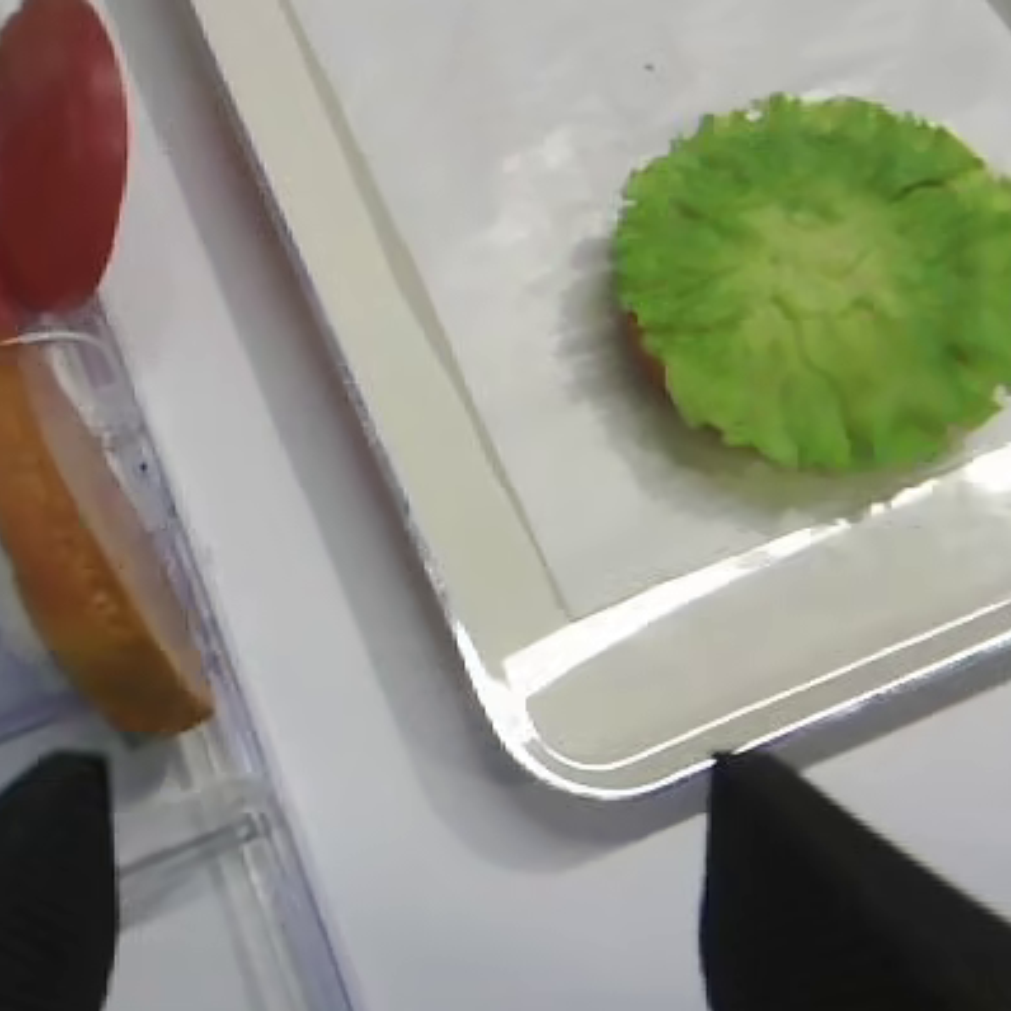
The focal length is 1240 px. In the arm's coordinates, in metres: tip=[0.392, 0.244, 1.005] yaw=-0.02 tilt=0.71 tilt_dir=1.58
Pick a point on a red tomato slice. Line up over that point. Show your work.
Red tomato slice: pixel (57, 100)
Spot straight below the gripper: (426, 925)
Offset right in the picture ≈ -0.090 m
Offset up in the picture ≈ 0.199 m
Picture right, in the arm's axes = (cos(yaw), sin(yaw)) = (cos(-0.02), sin(-0.02)) = (1.000, -0.020)
Picture up, in the arm's axes = (-sin(yaw), cos(yaw)) = (0.020, 1.000)
Move = offset right * picture right + offset up * picture up = -0.090 * (1.000, -0.020) + 0.199 * (0.020, 1.000) = (-0.086, 0.201) m
Target = tip + move = (0.392, 0.244) + (-0.086, 0.201) = (0.306, 0.445) m
Length of the move = sqrt((-0.086)^2 + 0.201^2) = 0.219 m
Already lined up (within 0.02 m)? 0.219 >= 0.02, so no
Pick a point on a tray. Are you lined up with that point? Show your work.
Tray: pixel (654, 610)
Spot straight below the gripper: (426, 925)
Offset right in the picture ≈ 0.062 m
Offset up in the picture ≈ 0.079 m
Picture right, in the arm's axes = (cos(yaw), sin(yaw)) = (cos(-0.02), sin(-0.02)) = (1.000, -0.020)
Picture up, in the arm's axes = (-sin(yaw), cos(yaw)) = (0.020, 1.000)
Move = offset right * picture right + offset up * picture up = 0.062 * (1.000, -0.020) + 0.079 * (0.020, 1.000) = (0.064, 0.078) m
Target = tip + move = (0.392, 0.244) + (0.064, 0.078) = (0.456, 0.322) m
Length of the move = sqrt(0.064^2 + 0.078^2) = 0.101 m
Lined up (within 0.02 m)? 0.101 >= 0.02, so no
